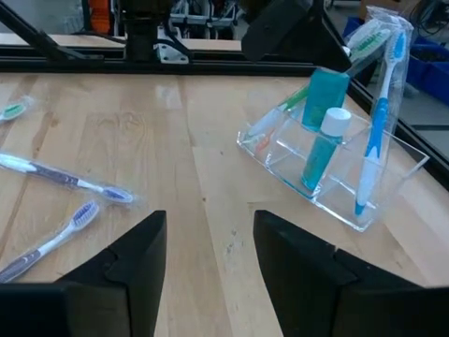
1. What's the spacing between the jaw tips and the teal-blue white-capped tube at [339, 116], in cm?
22.9 cm
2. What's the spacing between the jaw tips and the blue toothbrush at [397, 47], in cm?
28.3 cm
